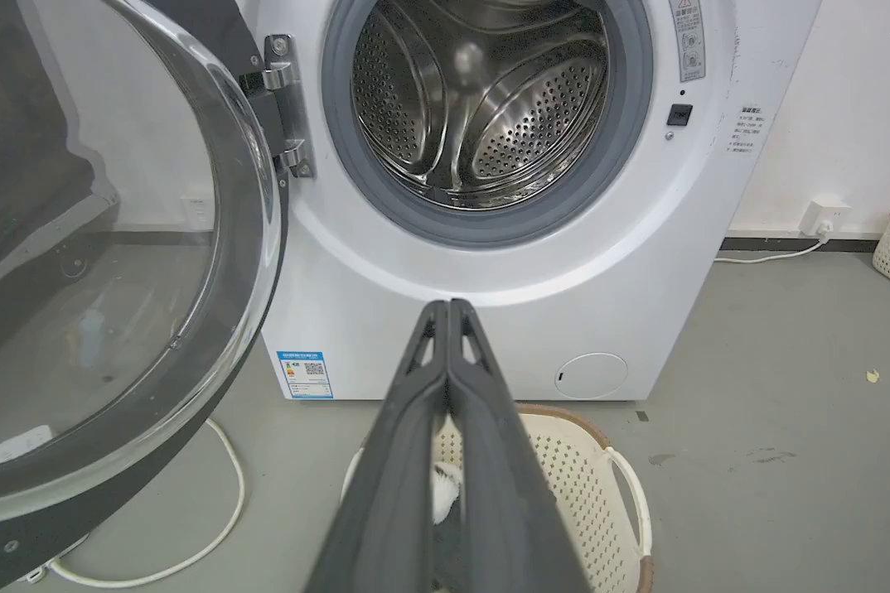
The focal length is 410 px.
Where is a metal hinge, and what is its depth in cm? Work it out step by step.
Position in the image: (280, 48)
Edges: (274, 34), (298, 176)
Span in pixels = sqrt((298 - 274)^2 + (176 - 34)^2) = 144 px
Actual span ≈ 13.8 cm
Depth = focal length * actual span / span in pixels = 410 * 13.8 / 144 = 39.3 cm
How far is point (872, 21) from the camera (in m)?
0.788
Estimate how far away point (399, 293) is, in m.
0.531
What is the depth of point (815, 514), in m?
0.550
